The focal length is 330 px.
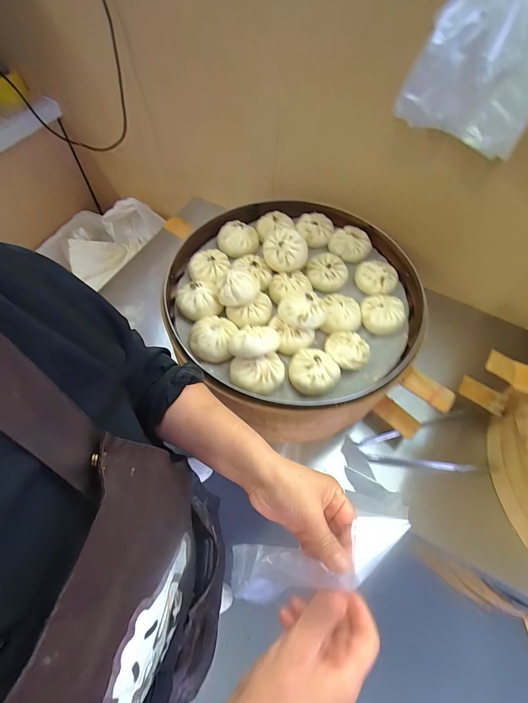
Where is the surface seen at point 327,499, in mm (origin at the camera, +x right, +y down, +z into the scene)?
(64, 149, 336)

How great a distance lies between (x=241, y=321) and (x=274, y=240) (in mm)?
177

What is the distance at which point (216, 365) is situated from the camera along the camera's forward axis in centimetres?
59.4

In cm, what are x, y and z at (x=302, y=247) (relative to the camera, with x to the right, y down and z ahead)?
(7.5, -20.2, 65.1)

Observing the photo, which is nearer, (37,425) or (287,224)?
(37,425)

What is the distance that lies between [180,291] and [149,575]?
1.593ft

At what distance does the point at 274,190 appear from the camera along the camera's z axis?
3.656 feet

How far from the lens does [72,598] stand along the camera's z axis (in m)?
0.180

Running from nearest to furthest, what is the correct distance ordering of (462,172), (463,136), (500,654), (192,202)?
(463,136) → (462,172) → (192,202) → (500,654)

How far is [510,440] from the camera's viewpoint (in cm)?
63.5

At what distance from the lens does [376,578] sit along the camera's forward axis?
5.774 ft

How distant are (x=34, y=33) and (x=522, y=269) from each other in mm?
1316

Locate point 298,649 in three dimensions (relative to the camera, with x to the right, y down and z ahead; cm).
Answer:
(2.6, 22.4, 25.1)

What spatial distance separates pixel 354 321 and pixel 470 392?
0.309 metres

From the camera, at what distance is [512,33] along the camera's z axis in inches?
18.11

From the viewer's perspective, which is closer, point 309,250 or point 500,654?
point 309,250

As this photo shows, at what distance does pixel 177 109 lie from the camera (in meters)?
0.789

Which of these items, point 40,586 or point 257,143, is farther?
point 257,143

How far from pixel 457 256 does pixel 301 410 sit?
0.603 m

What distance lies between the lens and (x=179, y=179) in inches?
43.70

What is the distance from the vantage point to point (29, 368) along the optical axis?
0.659 ft

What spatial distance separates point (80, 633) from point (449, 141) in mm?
800

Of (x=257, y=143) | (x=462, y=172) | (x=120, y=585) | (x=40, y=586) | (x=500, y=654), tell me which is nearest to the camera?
(x=40, y=586)
